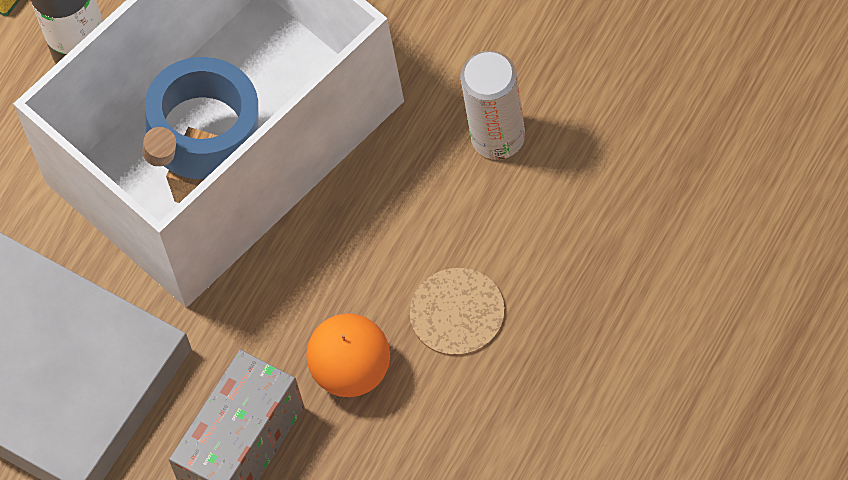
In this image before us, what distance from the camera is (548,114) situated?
145.55 inches

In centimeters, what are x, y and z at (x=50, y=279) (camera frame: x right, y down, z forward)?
(-35.7, 3.8, 362.5)

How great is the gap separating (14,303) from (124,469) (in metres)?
0.194

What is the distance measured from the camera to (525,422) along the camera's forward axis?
11.682 ft

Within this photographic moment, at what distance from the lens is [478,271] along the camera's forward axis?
363.2 cm

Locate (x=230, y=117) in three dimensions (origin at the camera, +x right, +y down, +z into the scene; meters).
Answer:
(-0.190, -0.120, 3.724)

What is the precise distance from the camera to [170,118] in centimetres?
372.9

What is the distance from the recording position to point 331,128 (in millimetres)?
3629

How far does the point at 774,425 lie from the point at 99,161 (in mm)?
715

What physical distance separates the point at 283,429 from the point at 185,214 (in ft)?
0.742

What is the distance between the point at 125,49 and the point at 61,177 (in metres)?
0.138

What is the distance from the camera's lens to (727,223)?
3630 millimetres

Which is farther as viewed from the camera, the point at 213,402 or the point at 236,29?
the point at 236,29

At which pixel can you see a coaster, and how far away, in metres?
(457, 311), 3.611 metres

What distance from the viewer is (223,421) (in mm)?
3509

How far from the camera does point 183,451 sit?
11.483ft
